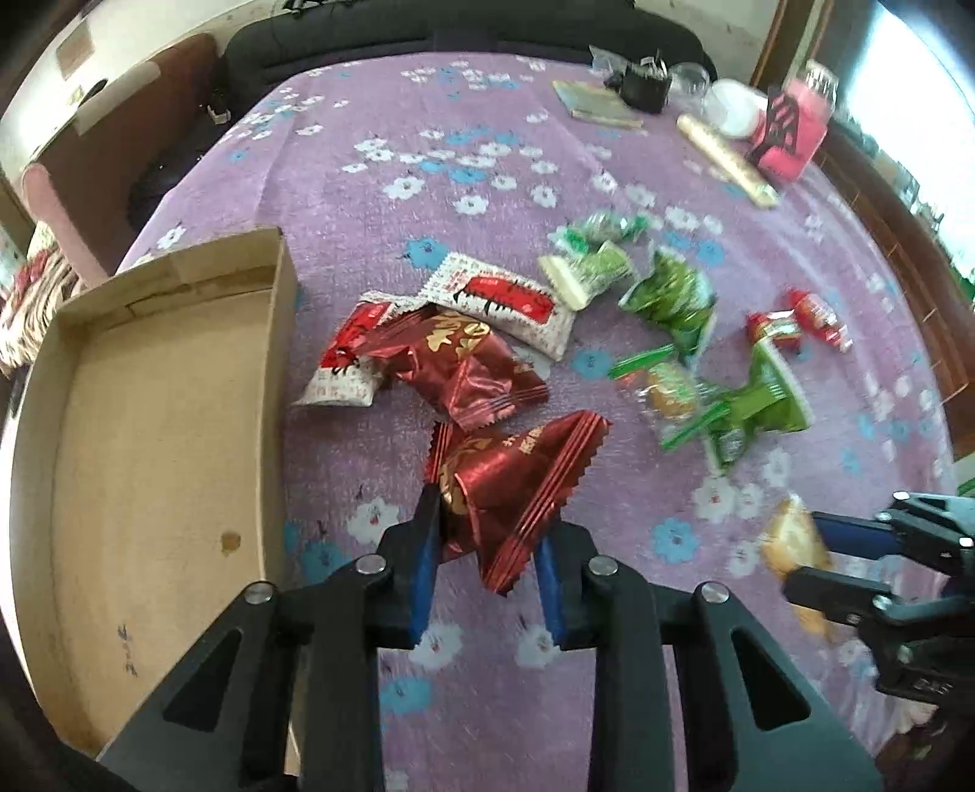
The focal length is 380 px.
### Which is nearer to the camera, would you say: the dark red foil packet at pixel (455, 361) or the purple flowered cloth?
The dark red foil packet is closer.

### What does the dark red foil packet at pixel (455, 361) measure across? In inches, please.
Roughly 1.5 in.

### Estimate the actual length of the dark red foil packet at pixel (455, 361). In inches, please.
My estimate is 2.4 in.

